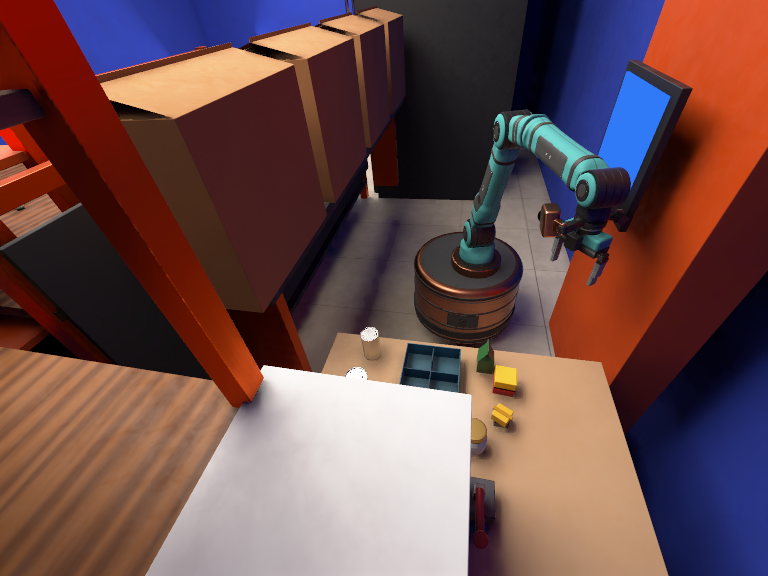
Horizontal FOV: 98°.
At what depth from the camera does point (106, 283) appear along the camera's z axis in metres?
0.916

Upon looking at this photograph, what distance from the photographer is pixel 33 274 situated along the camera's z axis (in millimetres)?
756

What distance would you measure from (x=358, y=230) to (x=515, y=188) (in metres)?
1.668

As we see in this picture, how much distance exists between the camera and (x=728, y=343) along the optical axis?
992 millimetres

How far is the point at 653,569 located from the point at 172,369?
136.8 centimetres

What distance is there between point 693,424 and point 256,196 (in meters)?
1.523

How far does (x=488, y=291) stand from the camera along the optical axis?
65.80 inches

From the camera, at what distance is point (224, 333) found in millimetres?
491

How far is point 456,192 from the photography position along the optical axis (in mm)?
3245

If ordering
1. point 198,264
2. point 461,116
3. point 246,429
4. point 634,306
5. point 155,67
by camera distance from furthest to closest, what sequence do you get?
point 461,116
point 634,306
point 155,67
point 246,429
point 198,264

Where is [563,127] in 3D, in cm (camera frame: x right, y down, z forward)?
(155.6, -139.1, 290.6)

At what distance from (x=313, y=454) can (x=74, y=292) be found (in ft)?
2.592

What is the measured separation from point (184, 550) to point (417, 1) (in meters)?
3.094

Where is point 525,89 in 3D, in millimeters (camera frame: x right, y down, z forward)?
(2009, -2818, 4759)

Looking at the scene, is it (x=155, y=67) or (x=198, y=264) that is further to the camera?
(x=155, y=67)

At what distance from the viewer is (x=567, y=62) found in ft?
9.669

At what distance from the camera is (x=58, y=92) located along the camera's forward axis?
27.0 cm

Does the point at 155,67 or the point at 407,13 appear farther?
the point at 407,13

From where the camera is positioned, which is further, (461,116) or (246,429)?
(461,116)

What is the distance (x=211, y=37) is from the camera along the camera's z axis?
16.914 feet

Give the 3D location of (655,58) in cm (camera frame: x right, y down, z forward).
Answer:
(73.9, -62.5, 91.2)

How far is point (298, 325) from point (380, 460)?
71.08 inches

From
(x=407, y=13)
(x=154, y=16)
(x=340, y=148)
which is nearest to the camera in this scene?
(x=340, y=148)
